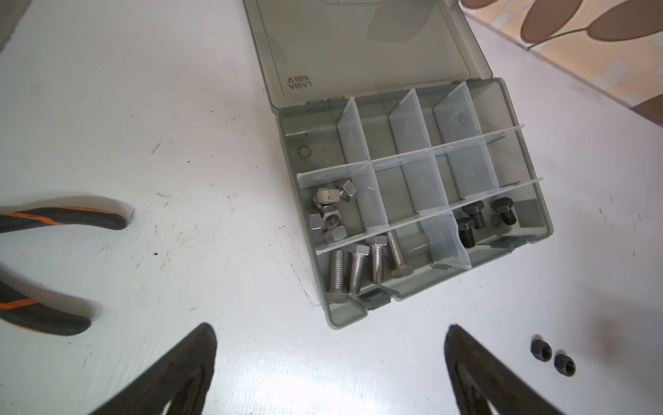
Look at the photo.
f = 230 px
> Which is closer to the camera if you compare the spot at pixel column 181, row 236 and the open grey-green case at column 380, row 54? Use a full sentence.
The spot at pixel column 181, row 236 and the open grey-green case at column 380, row 54 differ in depth, and the closer of them is the spot at pixel column 181, row 236.
